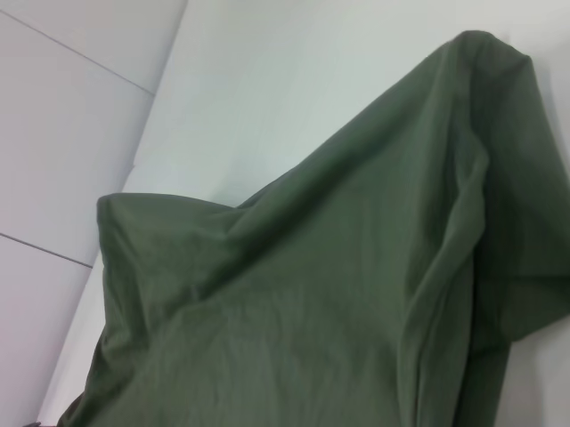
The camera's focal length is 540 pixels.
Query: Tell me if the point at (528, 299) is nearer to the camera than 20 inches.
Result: Yes
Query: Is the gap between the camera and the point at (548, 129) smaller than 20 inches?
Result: Yes
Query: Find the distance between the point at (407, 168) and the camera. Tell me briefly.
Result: I'd estimate 12.4 inches.
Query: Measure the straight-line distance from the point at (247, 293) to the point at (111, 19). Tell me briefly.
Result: 37.1 inches or so.
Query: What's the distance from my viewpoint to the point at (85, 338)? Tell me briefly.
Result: Close to 32.0 inches.
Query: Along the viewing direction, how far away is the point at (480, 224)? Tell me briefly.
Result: Around 10.0 inches.
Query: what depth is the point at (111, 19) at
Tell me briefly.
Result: 45.2 inches or so.
